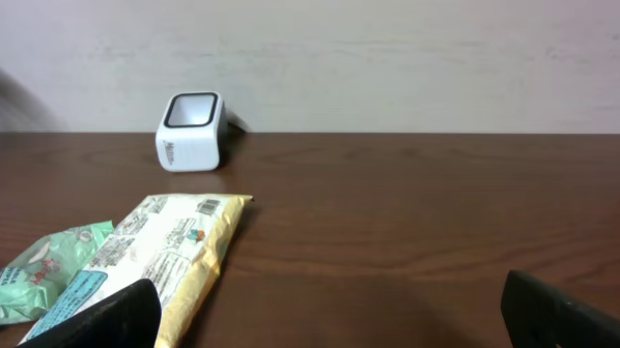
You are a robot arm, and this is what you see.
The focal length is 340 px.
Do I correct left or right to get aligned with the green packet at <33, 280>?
left

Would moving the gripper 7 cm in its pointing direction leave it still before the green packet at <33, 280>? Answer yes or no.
yes

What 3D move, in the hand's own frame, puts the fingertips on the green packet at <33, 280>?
left by 24.0 cm / down by 11.3 cm / forward by 14.3 cm

